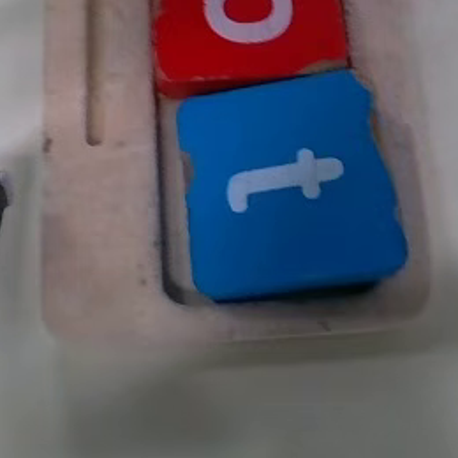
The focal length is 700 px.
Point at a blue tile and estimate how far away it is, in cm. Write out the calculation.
Position in the image: (293, 194)
Edges: (270, 86), (304, 289)
Size in pixels = √((304 - 270)² + (289 - 86)²) = 206 px
Physical size ≈ 3.0 cm
Distance from the camera = focal length · physical size / size in pixels = 700 · 3.0 / 206 = 10.2 cm
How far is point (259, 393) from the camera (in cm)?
10.2
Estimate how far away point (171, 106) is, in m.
0.116
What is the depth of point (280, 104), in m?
0.104
